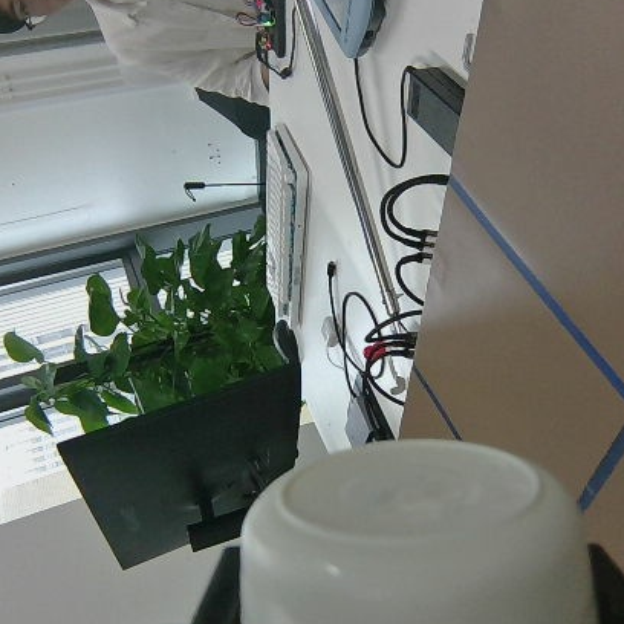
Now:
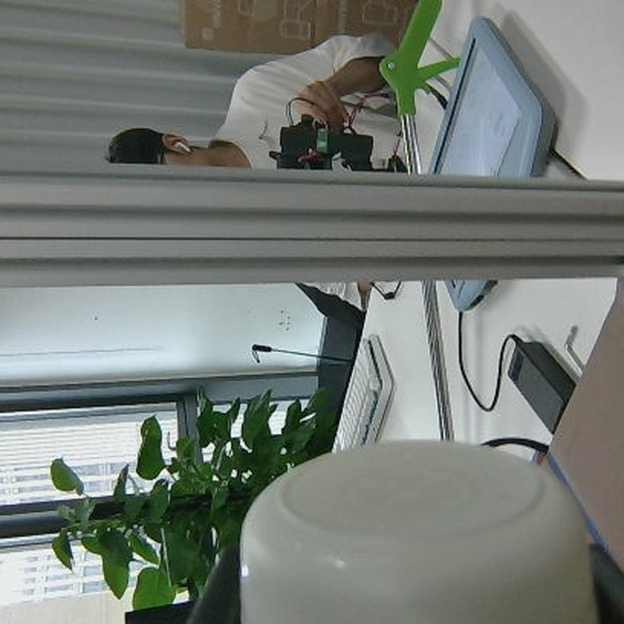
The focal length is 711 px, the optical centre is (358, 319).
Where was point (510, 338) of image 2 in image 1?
[406, 72]
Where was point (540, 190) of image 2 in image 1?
out of view
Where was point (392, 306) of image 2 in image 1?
[291, 85]
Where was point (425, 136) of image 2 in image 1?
out of view
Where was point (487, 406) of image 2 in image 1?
[397, 162]
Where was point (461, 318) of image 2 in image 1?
[357, 70]
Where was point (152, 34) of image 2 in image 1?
out of view
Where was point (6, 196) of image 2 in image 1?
out of view
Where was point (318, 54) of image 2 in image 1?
out of view
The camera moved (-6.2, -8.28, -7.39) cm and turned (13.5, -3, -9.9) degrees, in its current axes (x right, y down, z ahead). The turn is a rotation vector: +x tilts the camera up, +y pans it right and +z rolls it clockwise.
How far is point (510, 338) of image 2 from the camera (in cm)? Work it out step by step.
Match in image 1: (406, 72)
Lens distortion: small
Without the rotation = (406, 72) rotated by (-13.5, 3, 9.9) degrees = (466, 261)
Shift in y = 261 - 338 = -77 px
Pixels from centre = 261 - 319 = -58 px
Depth = (focal length * move down - pixels from centre * move ahead) / shift = (711 * (-8.28) - (-58) * (-7.39)) / (-77) = (-5887.08 - 428.62) / (-77) = -6315.7 / (-77) = 82.0 cm
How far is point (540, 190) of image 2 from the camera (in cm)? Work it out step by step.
Match in image 1: out of view, so can't triangulate
Depth by eye ≈ 44.6 cm
